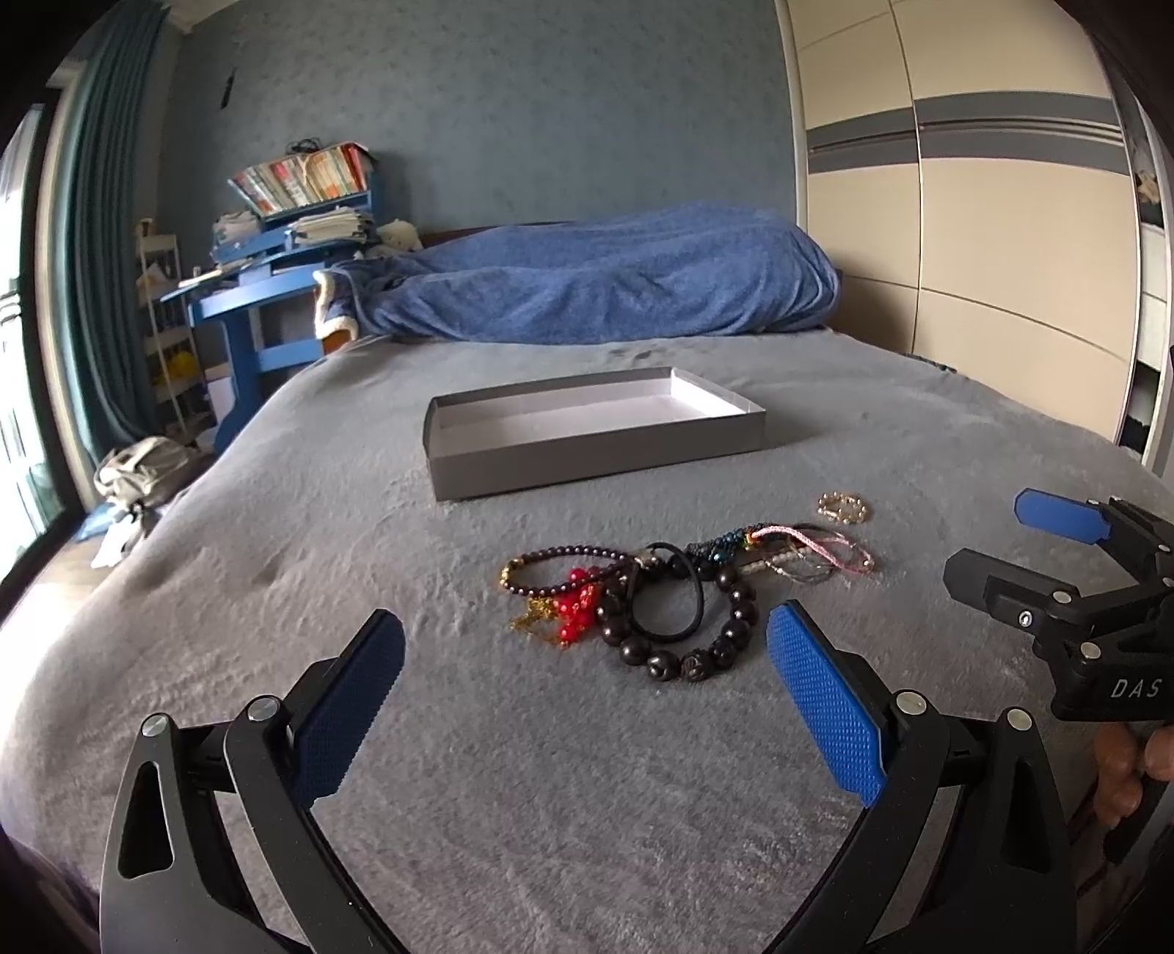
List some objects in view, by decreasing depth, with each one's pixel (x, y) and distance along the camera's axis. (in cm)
- blue desk: [284, 274]; 114.0 cm
- blue blanket: [707, 269]; 105.2 cm
- gold beaded ring: [839, 507]; 29.6 cm
- black beaded bracelet: [621, 561]; 24.6 cm
- black beaded bracelet: [619, 629]; 19.8 cm

